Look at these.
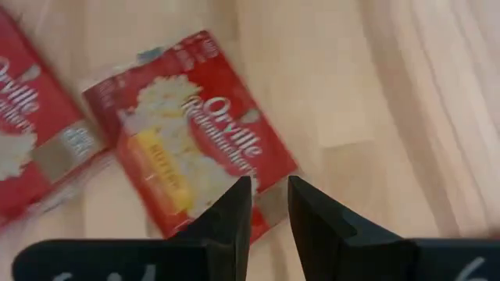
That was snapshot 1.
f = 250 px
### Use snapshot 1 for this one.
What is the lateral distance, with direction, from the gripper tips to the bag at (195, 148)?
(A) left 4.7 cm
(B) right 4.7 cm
(A) left 4.7 cm

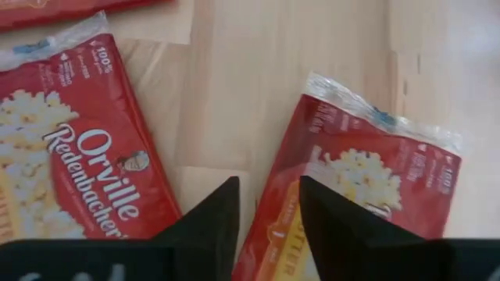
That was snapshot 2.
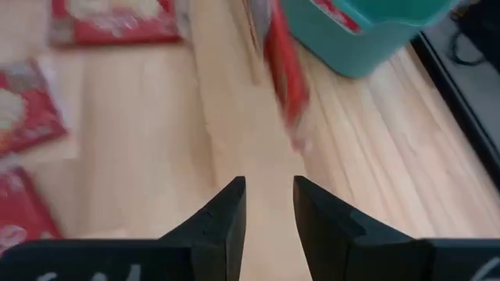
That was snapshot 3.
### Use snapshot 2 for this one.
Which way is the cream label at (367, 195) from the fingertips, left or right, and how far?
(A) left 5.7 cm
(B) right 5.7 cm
(B) right 5.7 cm

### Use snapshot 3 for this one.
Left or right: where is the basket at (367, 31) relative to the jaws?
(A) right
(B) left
(A) right

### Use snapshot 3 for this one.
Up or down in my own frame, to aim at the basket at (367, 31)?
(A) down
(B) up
(B) up

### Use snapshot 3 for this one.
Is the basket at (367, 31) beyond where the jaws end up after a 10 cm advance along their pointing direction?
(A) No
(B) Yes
(B) Yes

